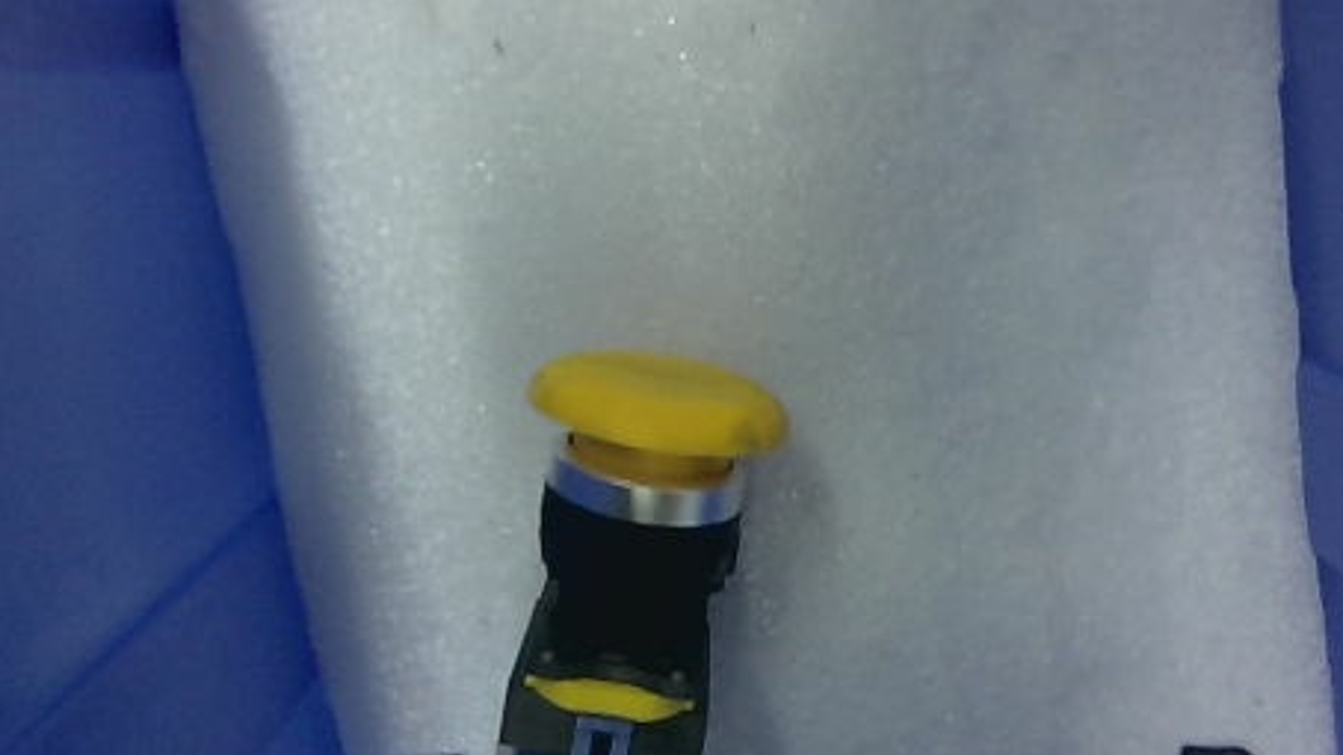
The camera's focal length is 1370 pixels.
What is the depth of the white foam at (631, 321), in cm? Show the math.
True span ~ 16.6 cm
Edge pixels: (257, 350), (1287, 271)
Span in pixels = sqrt((1287 - 257)**2 + (350 - 271)**2) = 1033 px
Depth = focal length * true span / span in pixels = 1370 * 16.6 / 1033 = 22.0 cm
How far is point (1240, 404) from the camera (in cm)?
22.3
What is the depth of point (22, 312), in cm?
16.5
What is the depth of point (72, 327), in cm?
17.6
